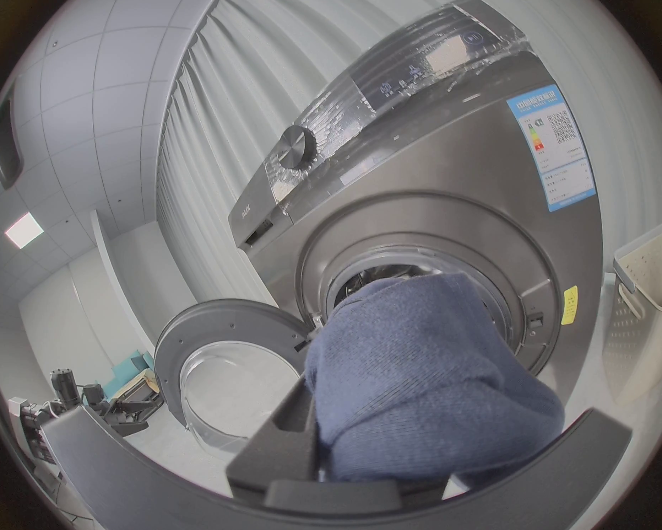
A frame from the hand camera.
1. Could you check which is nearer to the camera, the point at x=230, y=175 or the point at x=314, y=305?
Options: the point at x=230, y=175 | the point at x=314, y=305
the point at x=314, y=305
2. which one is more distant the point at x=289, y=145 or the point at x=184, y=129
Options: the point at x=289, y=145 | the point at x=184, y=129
the point at x=184, y=129
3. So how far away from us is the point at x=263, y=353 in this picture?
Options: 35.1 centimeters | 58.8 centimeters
35.1 centimeters
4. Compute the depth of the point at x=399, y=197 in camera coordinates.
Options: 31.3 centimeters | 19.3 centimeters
19.3 centimeters
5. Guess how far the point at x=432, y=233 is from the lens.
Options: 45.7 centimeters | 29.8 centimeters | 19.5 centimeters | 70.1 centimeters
19.5 centimeters
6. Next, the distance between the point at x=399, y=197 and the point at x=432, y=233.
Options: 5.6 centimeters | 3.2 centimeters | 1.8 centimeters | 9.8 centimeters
5.6 centimeters
